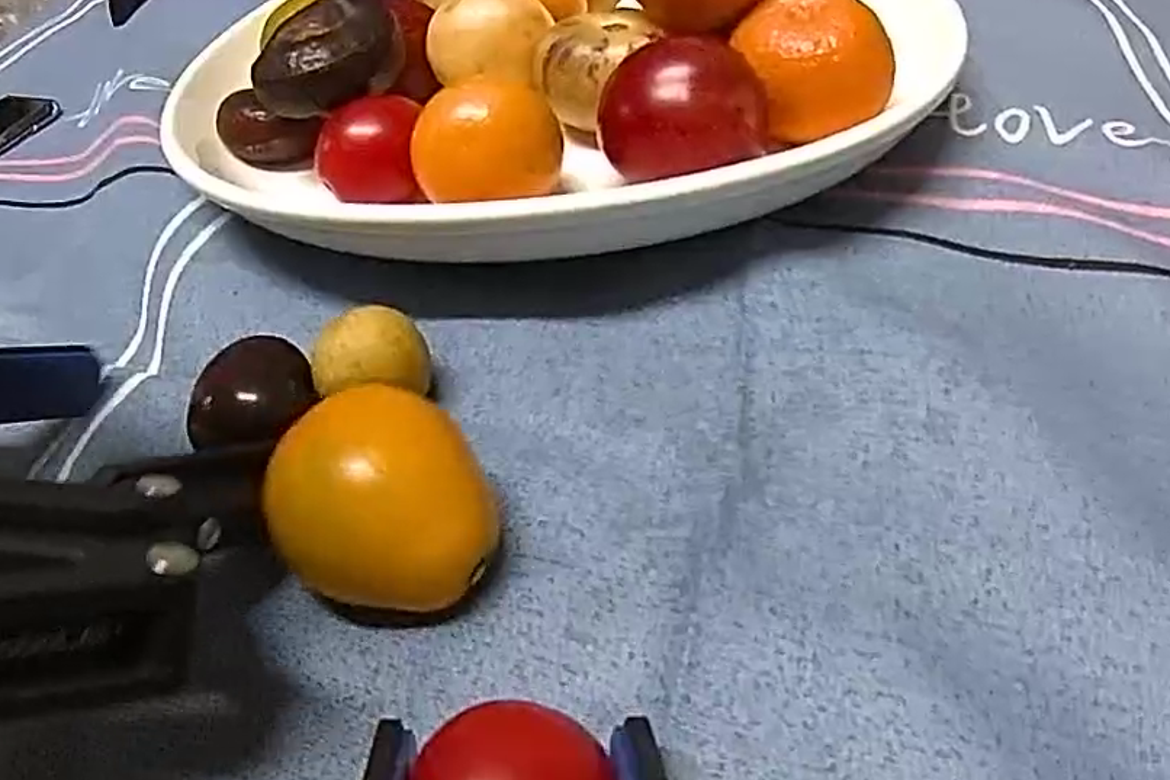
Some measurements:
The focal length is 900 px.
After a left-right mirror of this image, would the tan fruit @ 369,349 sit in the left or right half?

right

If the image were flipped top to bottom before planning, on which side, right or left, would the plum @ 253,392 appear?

left

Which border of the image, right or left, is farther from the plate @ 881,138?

left

